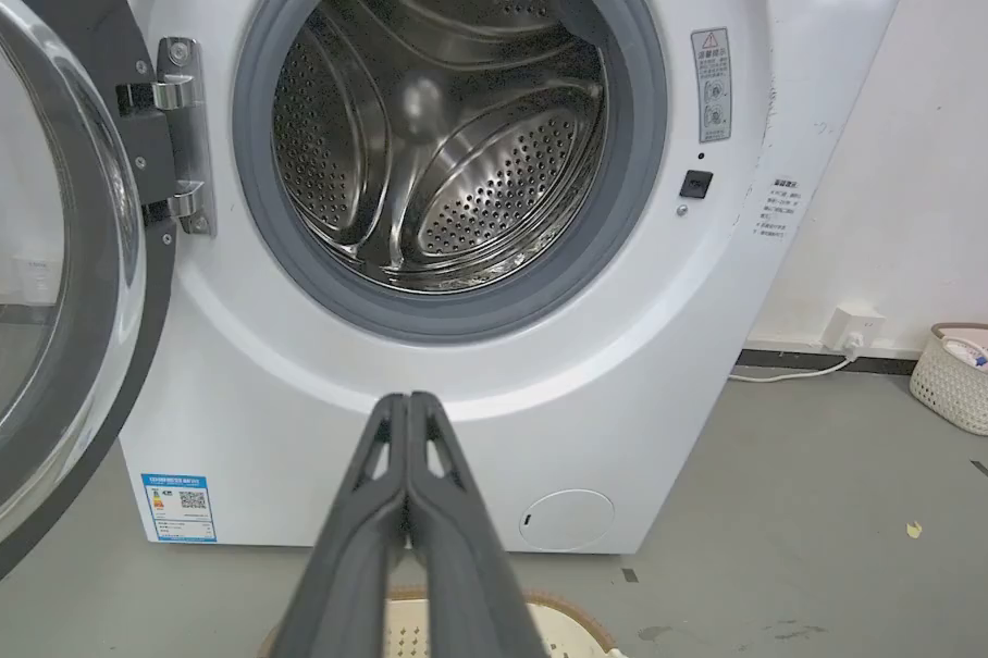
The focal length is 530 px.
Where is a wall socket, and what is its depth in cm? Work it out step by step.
Pixel: (854, 319)
Opposite edges: (842, 353), (865, 305)
Span in the image = √((865 - 842)² + (353 - 305)²) = 53 px
Physical span ≈ 10.9 cm
Distance = focal length × physical span / span in the image = 530 × 10.9 / 53 = 109.0 cm
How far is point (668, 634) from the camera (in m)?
0.619
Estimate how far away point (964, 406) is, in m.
1.019
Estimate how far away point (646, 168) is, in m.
0.422
